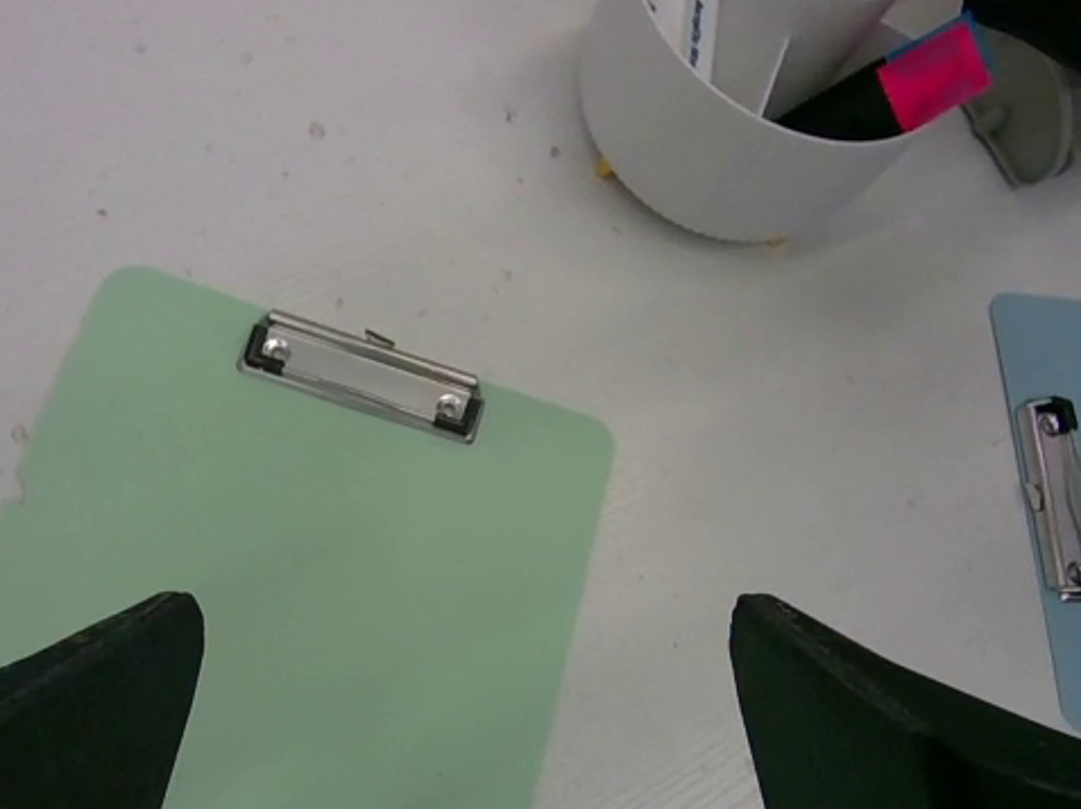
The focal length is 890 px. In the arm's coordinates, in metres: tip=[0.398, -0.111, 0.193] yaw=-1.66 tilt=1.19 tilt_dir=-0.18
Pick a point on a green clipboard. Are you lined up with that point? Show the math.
Green clipboard: at (384, 572)
Going straight down, the gripper lands at: (378, 707)
Error right in the picture ≈ 0.000 m
Error up in the picture ≈ 0.051 m
Picture right, in the arm's axes = (cos(yaw), sin(yaw)) = (cos(-1.66), sin(-1.66)) = (-0.089, -0.996)
Picture up, in the arm's axes = (-sin(yaw), cos(yaw)) = (0.996, -0.089)
Move = error right * picture right + error up * picture up = 0.000 * (-0.089, -0.996) + 0.051 * (0.996, -0.089) = (0.051, -0.005) m
New position = tip + move = (0.398, -0.111) + (0.051, -0.005) = (0.449, -0.116) m
Length of the move = sqrt(0.051^2 + (-0.005)^2) = 0.051 m
Lined up (within 0.02 m)? 0.051 >= 0.02, so no
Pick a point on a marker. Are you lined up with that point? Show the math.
Marker: at (705, 16)
Going straight down, the gripper lands at: (378, 707)
Error right in the picture ≈ 0.110 m
Error up in the picture ≈ 0.255 m
Picture right, in the arm's axes = (cos(yaw), sin(yaw)) = (cos(-1.66), sin(-1.66)) = (-0.089, -0.996)
Picture up, in the arm's axes = (-sin(yaw), cos(yaw)) = (0.996, -0.089)
Move = error right * picture right + error up * picture up = 0.110 * (-0.089, -0.996) + 0.255 * (0.996, -0.089) = (0.244, -0.132) m
New position = tip + move = (0.398, -0.111) + (0.244, -0.132) = (0.642, -0.243) m
Length of the move = sqrt(0.244^2 + (-0.132)^2) = 0.277 m
Lined up (within 0.02 m)? 0.277 >= 0.02, so no
